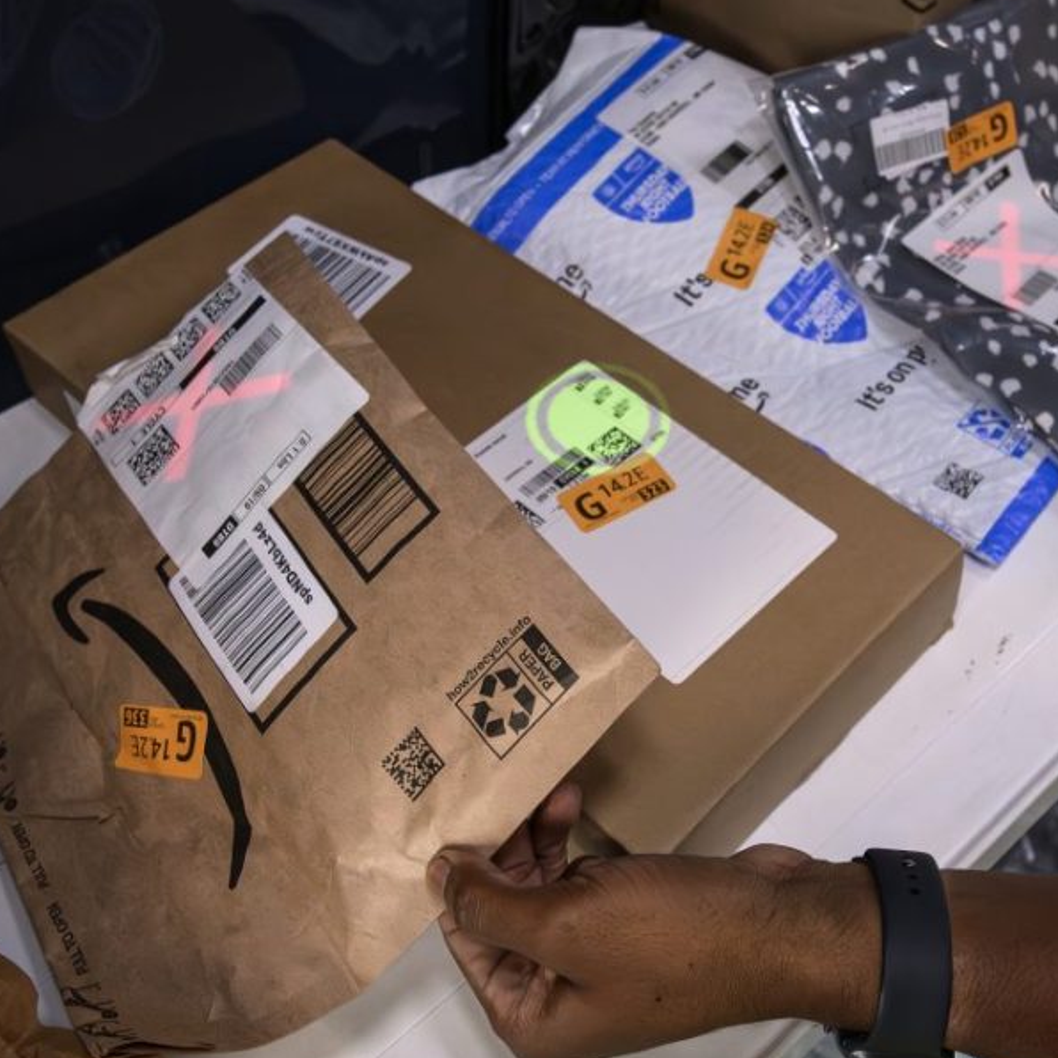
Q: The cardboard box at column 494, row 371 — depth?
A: The depth is 86.3 cm.
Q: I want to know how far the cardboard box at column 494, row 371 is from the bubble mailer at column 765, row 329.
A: I get 14.3 cm.
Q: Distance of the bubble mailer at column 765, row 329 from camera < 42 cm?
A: No.
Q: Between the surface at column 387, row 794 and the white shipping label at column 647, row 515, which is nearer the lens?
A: the surface at column 387, row 794
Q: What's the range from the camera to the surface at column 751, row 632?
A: About 79.1 cm from the camera.
